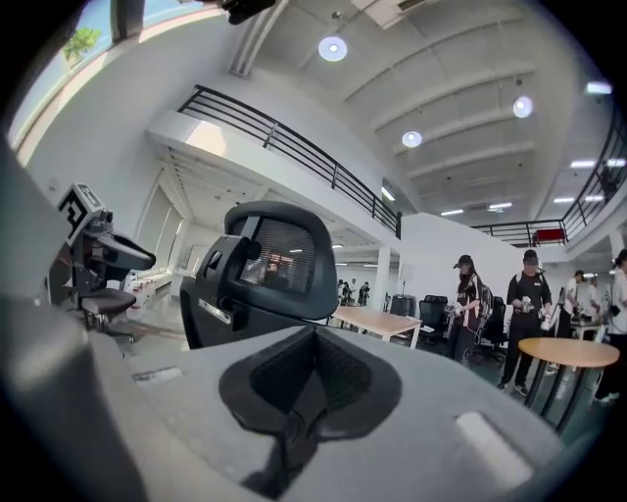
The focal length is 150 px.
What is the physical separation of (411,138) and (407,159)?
225.1 centimetres

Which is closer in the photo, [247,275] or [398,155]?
[247,275]

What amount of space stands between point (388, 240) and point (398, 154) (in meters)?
3.669

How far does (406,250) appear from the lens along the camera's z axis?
406.9 centimetres

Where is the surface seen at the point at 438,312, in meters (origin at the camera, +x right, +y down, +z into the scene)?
(2.615, 1.317, 2.466)

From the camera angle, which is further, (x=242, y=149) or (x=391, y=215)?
(x=391, y=215)

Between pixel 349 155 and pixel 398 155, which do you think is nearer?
pixel 349 155

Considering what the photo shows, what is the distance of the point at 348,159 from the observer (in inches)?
130.77

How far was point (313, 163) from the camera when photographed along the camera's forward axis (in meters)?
2.526

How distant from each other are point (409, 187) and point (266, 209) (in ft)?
22.389

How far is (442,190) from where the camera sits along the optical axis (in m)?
5.277

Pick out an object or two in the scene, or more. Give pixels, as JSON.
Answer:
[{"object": "red panel", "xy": [549, 234]}]

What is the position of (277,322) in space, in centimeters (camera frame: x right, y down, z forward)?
(-5.3, 10.0, 19.1)

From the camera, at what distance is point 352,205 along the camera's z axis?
285.7cm

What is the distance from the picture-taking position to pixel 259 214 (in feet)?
0.832

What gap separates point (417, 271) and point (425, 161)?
4335mm

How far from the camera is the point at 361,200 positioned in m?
3.477

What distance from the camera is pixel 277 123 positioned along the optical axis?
204.7 cm
